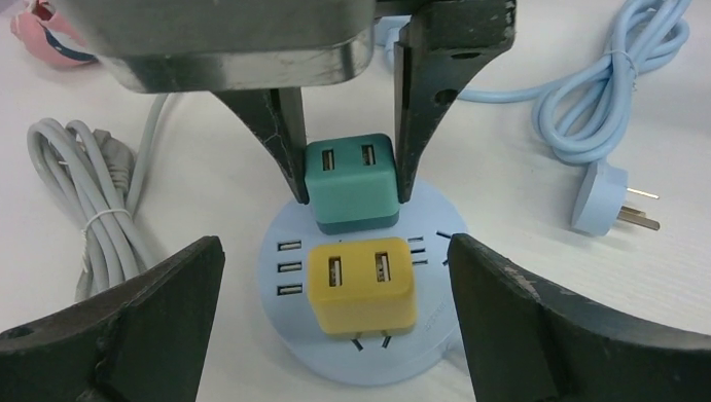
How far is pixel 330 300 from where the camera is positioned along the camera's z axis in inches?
6.46

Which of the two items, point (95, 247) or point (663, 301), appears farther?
point (95, 247)

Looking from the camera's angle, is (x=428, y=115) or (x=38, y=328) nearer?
(x=38, y=328)

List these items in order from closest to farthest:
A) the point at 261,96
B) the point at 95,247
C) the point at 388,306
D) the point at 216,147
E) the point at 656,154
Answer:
1. the point at 261,96
2. the point at 388,306
3. the point at 95,247
4. the point at 656,154
5. the point at 216,147

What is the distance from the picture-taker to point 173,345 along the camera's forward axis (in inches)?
4.10

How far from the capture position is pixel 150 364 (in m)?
0.091

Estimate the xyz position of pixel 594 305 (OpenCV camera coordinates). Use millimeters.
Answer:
(48, 21, 90)

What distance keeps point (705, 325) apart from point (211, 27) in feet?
0.830

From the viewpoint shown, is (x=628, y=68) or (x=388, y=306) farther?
(x=628, y=68)

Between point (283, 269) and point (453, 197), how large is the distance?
110 mm

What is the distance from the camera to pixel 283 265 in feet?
0.721

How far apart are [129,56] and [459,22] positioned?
0.078m

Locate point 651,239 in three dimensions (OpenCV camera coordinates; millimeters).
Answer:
(156, 20, 238)

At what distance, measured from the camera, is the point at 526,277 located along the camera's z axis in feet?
0.350

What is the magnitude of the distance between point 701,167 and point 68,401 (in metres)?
0.312

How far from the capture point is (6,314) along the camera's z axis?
25.4 cm

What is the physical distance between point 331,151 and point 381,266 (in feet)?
0.187

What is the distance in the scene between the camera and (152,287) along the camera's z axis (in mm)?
97

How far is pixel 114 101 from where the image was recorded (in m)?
0.347

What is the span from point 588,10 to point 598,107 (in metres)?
0.118

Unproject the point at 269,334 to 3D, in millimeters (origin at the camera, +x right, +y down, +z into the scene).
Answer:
(-45, 70, 232)

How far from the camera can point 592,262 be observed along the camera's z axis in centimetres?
23.5

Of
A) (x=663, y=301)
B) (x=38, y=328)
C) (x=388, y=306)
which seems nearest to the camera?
(x=38, y=328)
